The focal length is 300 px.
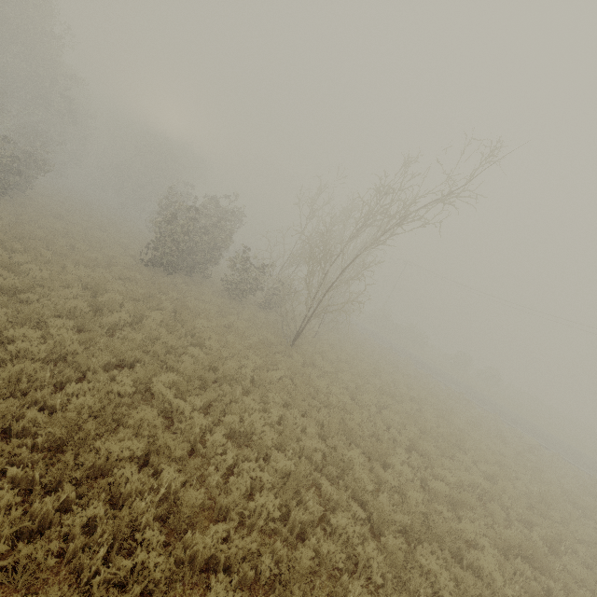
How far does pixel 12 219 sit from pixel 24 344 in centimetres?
1520

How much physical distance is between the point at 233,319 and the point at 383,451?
9541 mm

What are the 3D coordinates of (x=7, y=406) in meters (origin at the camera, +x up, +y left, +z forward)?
(-1.83, 4.93, 5.07)

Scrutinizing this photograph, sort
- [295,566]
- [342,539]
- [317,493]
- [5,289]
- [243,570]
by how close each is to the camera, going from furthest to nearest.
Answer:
[5,289], [317,493], [342,539], [295,566], [243,570]

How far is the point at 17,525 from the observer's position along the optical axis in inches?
147

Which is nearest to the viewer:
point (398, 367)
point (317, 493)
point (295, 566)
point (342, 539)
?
point (295, 566)

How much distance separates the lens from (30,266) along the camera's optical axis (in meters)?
10.9

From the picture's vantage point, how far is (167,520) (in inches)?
191

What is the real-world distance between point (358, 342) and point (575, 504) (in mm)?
16009

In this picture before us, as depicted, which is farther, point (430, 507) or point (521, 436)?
point (521, 436)

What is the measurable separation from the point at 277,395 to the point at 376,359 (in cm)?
1508

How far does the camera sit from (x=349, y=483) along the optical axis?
7309 millimetres

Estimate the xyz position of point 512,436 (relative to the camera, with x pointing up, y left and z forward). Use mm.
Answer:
(-8441, -13133, 18312)

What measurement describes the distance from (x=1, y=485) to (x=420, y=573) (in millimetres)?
7093

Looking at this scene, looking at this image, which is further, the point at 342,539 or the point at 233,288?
the point at 233,288

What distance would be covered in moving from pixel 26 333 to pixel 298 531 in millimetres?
7310

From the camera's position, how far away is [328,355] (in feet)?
58.0

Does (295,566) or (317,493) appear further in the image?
(317,493)

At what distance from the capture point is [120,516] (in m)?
4.15

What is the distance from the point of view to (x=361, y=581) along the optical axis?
5004 millimetres

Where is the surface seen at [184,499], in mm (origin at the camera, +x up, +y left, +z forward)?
(-3204, 1821, 4758)

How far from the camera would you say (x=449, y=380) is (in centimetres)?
2828
